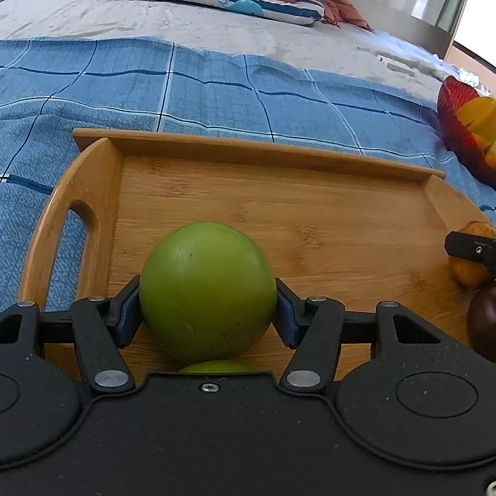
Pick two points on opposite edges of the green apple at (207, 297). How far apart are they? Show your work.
Actual size ≈ 5.1 cm
Edges: (139, 297), (276, 297)
Size in the image = 276 − 139 = 137 px
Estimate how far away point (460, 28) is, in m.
1.100
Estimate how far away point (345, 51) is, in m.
0.716
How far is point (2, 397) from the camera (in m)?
0.046
